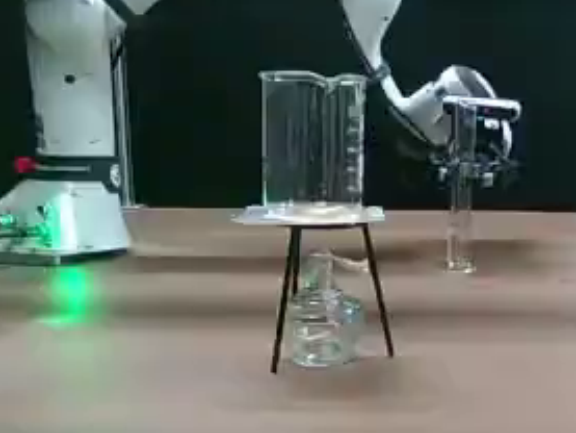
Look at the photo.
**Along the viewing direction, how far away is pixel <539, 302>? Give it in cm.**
Somewhere near 92.1 cm.

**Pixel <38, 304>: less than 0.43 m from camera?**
no

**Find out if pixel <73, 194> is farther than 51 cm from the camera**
yes

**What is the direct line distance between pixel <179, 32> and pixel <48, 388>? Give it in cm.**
Just about 134.3 cm.

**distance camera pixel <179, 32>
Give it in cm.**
Approximately 189.7 cm.

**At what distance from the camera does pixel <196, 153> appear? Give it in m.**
It's roughly 1.933 m from the lens.

